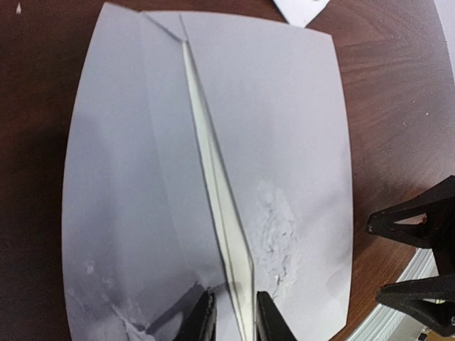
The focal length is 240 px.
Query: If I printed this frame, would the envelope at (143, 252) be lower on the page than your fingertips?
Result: no
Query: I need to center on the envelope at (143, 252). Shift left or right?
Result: left
